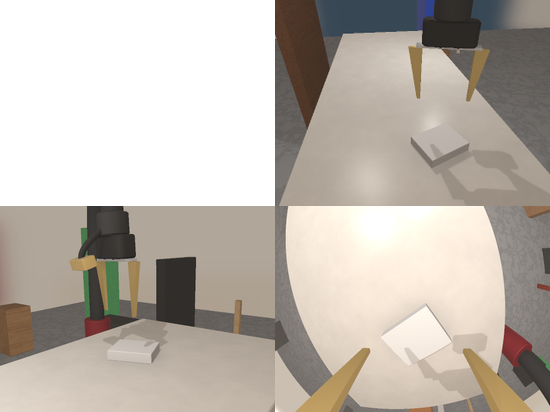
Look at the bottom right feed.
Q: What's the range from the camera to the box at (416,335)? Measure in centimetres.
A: Around 21.8 cm.
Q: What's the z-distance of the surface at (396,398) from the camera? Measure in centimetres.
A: The surface at (396,398) sits about 32.3 cm away.
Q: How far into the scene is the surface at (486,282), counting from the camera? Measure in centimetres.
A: Looks like 20.4 cm.
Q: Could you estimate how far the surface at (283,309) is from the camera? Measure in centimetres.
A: Close to 130.6 cm.
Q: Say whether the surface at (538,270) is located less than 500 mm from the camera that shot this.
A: No
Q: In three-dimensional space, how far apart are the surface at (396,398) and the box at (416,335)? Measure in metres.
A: It comes to 0.281 m.
